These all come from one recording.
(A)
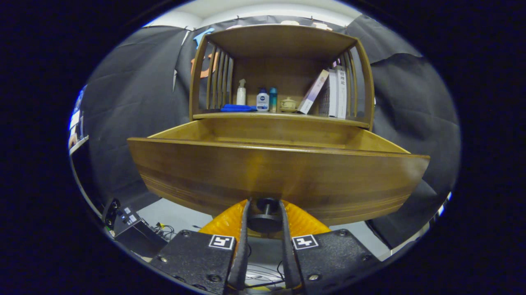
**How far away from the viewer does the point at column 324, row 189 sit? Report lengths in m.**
0.139

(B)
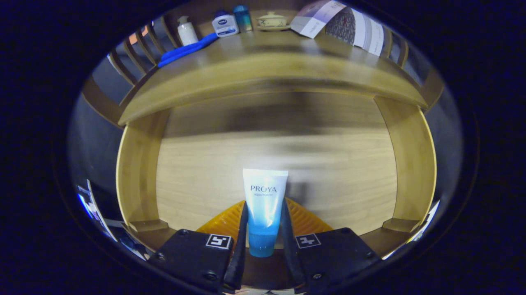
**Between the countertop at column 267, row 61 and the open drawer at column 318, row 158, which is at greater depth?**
open drawer

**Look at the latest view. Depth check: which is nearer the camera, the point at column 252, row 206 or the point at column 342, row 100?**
point at column 252, row 206

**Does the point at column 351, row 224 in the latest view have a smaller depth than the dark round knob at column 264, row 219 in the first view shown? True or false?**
false

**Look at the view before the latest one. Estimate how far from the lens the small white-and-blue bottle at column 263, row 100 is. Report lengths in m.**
0.597

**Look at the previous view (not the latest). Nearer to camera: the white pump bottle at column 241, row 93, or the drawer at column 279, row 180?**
drawer

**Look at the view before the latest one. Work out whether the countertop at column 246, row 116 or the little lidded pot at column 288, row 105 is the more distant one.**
little lidded pot

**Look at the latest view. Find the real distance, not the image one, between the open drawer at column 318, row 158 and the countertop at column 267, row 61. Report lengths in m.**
0.167

